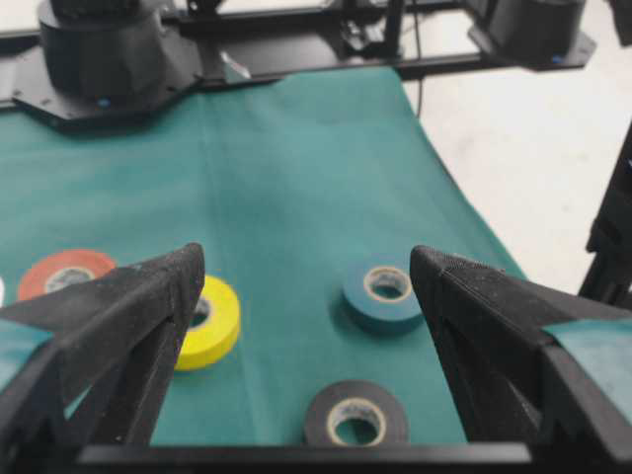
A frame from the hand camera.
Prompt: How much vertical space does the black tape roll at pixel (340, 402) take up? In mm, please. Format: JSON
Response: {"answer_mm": 21}

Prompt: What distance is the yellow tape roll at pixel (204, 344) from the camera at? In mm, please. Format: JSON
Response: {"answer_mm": 444}

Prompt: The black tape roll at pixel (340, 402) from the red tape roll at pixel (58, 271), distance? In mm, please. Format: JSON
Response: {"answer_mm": 244}

